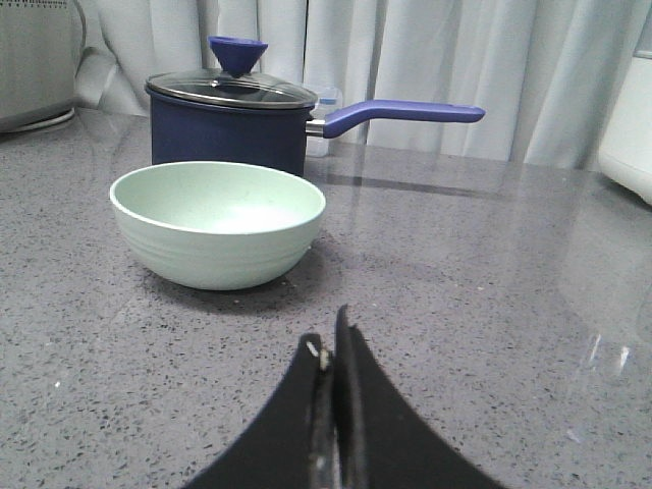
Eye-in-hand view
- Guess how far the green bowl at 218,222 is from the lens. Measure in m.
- Close to 0.38 m.
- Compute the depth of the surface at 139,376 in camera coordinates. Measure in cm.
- It's about 24 cm away.
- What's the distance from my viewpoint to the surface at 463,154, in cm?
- About 75 cm.
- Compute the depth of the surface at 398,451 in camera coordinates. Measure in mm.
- Around 69 mm.
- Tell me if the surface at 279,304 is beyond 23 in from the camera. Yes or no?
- No.
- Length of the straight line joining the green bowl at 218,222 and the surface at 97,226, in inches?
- approx 4 in
